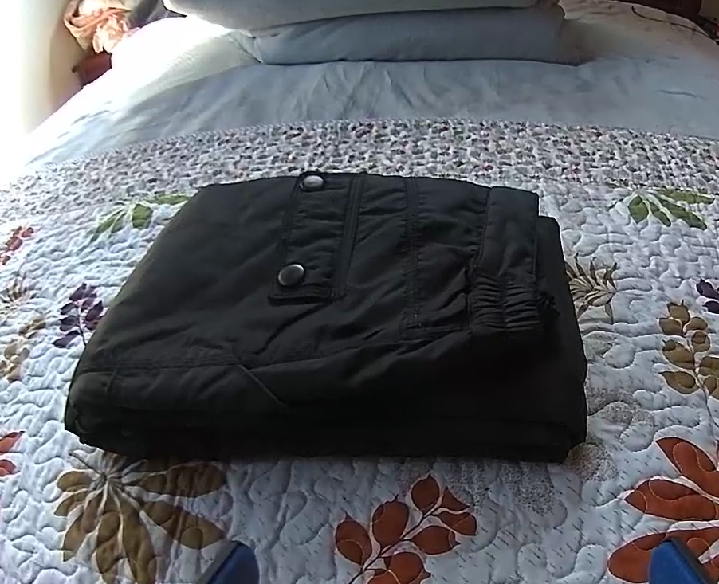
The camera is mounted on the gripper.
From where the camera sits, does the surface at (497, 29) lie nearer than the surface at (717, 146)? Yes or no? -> No
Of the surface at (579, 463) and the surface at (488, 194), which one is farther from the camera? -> When the surface at (488, 194) and the surface at (579, 463) are compared by camera distance, the farther is the surface at (488, 194).
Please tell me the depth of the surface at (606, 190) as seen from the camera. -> The surface at (606, 190) sits 46.3 cm from the camera.
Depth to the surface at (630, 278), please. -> From the viewpoint of this photo, the surface at (630, 278) is 37.1 cm away.
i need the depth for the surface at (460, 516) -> In camera coordinates, the surface at (460, 516) has a depth of 25.8 cm.
